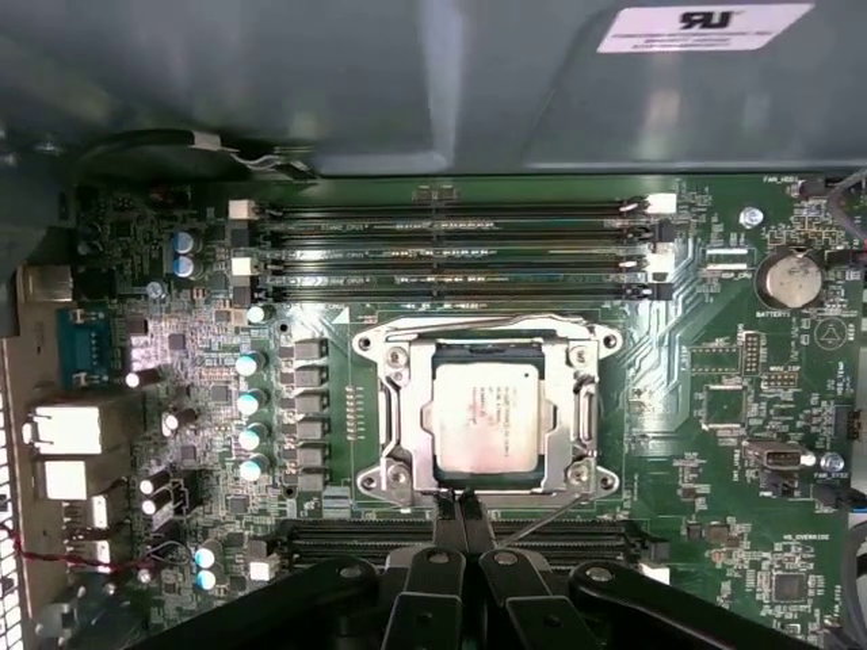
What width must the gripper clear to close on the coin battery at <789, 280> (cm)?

2.3 centimeters

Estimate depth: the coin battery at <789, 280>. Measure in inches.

7.7 inches

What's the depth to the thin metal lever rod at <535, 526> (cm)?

20.4 centimeters

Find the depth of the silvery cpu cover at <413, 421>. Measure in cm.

20.4 centimeters

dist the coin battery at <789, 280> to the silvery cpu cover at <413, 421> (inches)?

5.8 inches

